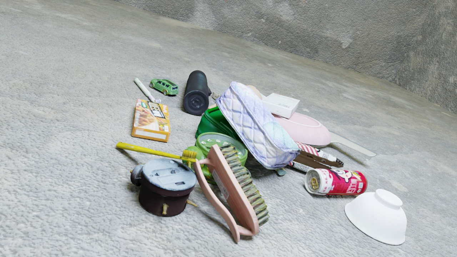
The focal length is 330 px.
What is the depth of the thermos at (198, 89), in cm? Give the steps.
Opposite edges: (202, 71), (193, 115)
True span across the line of sight ~ 13.0 cm
Apparent span = sqrt((202 - 193)**2 + (115 - 71)**2) = 45 px
Depth = focal length * true span / apparent span = 330 * 13.0 / 45 = 95.3 cm
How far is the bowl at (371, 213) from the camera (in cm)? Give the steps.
Opposite edges: (346, 216), (406, 216)
True span across the line of sight ~ 11.4 cm
Apparent span = 406 - 346 = 60 px
Depth = focal length * true span / apparent span = 330 * 11.4 / 60 = 62.7 cm
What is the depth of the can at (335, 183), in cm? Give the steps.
Opposite edges: (304, 181), (367, 182)
True span across the line of sight ~ 13.3 cm
Apparent span = sqrt((367 - 304)**2 + (182 - 181)**2) = 63 px
Depth = focal length * true span / apparent span = 330 * 13.3 / 63 = 69.7 cm
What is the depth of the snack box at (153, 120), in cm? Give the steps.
Opposite edges: (133, 118), (169, 125)
True span across the line of sight ~ 8.2 cm
Apparent span = sqrt((169 - 133)**2 + (125 - 118)**2) = 37 px
Depth = focal length * true span / apparent span = 330 * 8.2 / 37 = 73.1 cm
